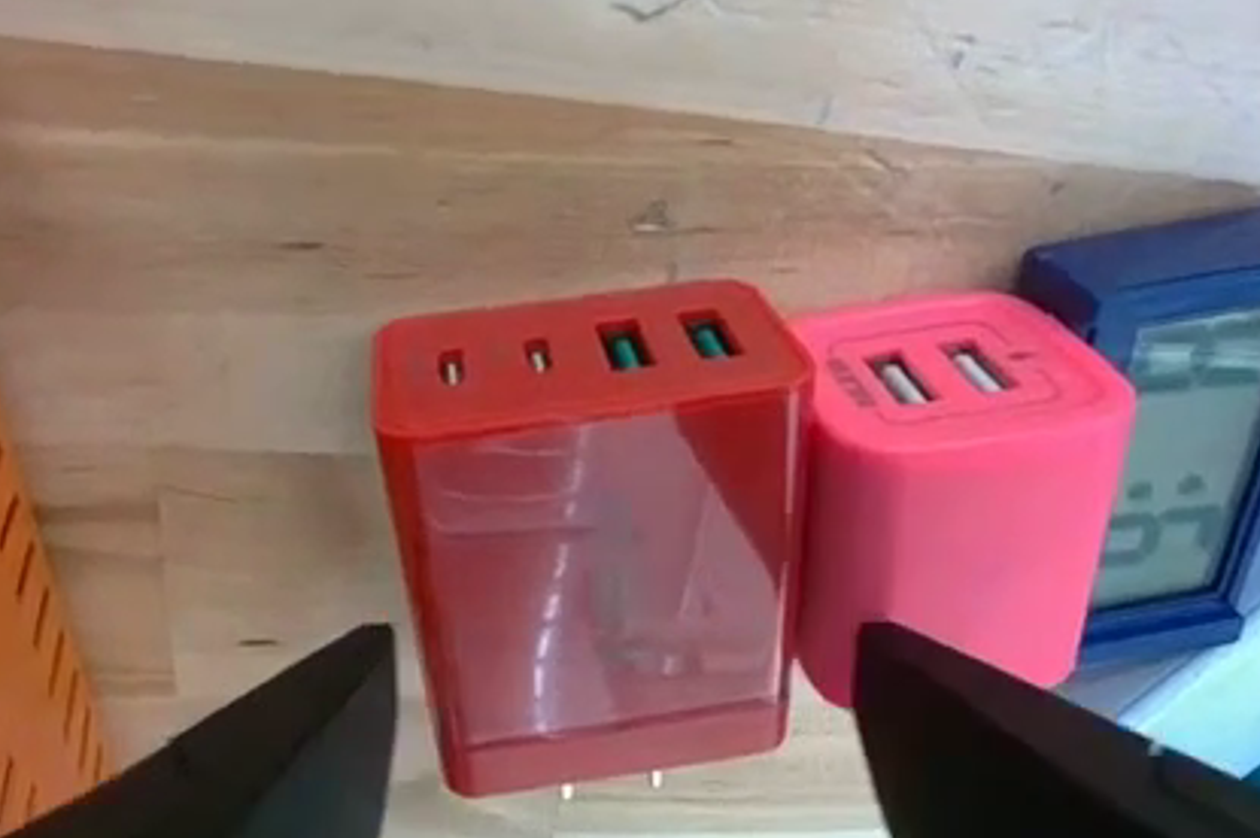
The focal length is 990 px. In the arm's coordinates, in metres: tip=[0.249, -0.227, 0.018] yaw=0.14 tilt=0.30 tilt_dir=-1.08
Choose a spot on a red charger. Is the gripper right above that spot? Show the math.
Red charger: pixel (590, 551)
Going straight down, the gripper lands at: (630, 641)
Offset right in the picture ≈ -0.004 m
Offset up in the picture ≈ 0.013 m
Picture right, in the arm's axes = (cos(yaw), sin(yaw)) = (cos(0.14), sin(0.14)) = (0.990, 0.140)
Picture up, in the arm's axes = (-sin(yaw), cos(yaw)) = (-0.140, 0.990)
Move = offset right · picture right + offset up · picture up = -0.004 · (0.990, 0.140) + 0.013 · (-0.140, 0.990) = (-0.006, 0.012) m
Goal = tip + move = (0.249, -0.227) + (-0.006, 0.012) = (0.243, -0.215) m
Length of the move = √((-0.006)² + 0.012²) = 0.013 m
Lined up (within 0.02 m)? 0.013 < 0.02, so yes
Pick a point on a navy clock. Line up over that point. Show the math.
Navy clock: pixel (1206, 414)
Going straight down, the gripper lands at: (630, 641)
Offset right in the picture ≈ 0.075 m
Offset up in the picture ≈ 0.016 m
Picture right, in the arm's axes = (cos(yaw), sin(yaw)) = (cos(0.14), sin(0.14)) = (0.990, 0.140)
Picture up, in the arm's axes = (-sin(yaw), cos(yaw)) = (-0.140, 0.990)
Move = offset right · picture right + offset up · picture up = 0.075 · (0.990, 0.140) + 0.016 · (-0.140, 0.990) = (0.072, 0.026) m
Goal = tip + move = (0.249, -0.227) + (0.072, 0.026) = (0.321, -0.201) m
Length of the move = √(0.072² + 0.026²) = 0.077 m
Lined up already (within 0.02 m)? 0.077 ≥ 0.02, so no
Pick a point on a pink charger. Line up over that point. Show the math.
Pink charger: pixel (960, 523)
Going straight down, the gripper lands at: (630, 641)
Offset right in the picture ≈ 0.033 m
Offset up in the picture ≈ 0.018 m
Picture right, in the arm's axes = (cos(yaw), sin(yaw)) = (cos(0.14), sin(0.14)) = (0.990, 0.140)
Picture up, in the arm's axes = (-sin(yaw), cos(yaw)) = (-0.140, 0.990)
Move = offset right · picture right + offset up · picture up = 0.033 · (0.990, 0.140) + 0.018 · (-0.140, 0.990) = (0.030, 0.022) m
Goal = tip + move = (0.249, -0.227) + (0.030, 0.022) = (0.279, -0.205) m
Length of the move = √(0.030² + 0.022²) = 0.037 m
Lined up already (within 0.02 m)? 0.037 ≥ 0.02, so no
